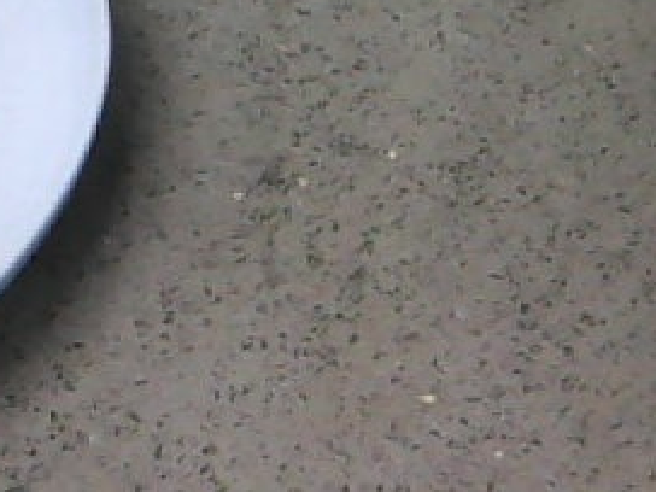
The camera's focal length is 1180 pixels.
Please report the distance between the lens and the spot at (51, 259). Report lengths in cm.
about 29.2 cm
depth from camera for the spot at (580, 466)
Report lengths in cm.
about 26.8 cm
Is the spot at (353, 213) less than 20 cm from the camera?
no
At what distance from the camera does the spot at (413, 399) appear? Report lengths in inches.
about 10.8 in
